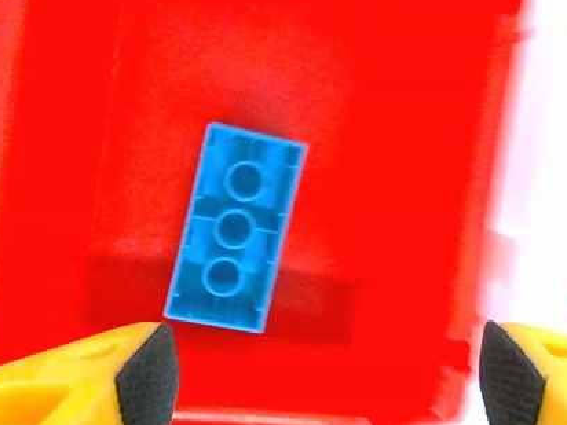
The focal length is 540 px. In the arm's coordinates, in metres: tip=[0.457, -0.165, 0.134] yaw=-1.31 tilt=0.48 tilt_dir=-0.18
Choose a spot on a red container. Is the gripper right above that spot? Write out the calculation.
Red container: at (59, 91)
Where the gripper would land: (271, 249)
Gap right in the picture ≈ -0.057 m
Gap up in the picture ≈ 0.048 m
Picture right, in the arm's axes = (cos(yaw), sin(yaw)) = (cos(-1.31), sin(-1.31)) = (0.258, -0.966)
Picture up, in the arm's axes = (-sin(yaw), cos(yaw)) = (0.966, 0.258)
Move = gap right × picture right + gap up × picture up = -0.057 × (0.258, -0.966) + 0.048 × (0.966, 0.258) = (0.032, 0.067) m
Goal = tip + move = (0.457, -0.165) + (0.032, 0.067) = (0.489, -0.098) m
Distance to move = √(0.032² + 0.067²) = 0.074 m
Lined up (within 0.02 m)? 0.074 ≥ 0.02, so no
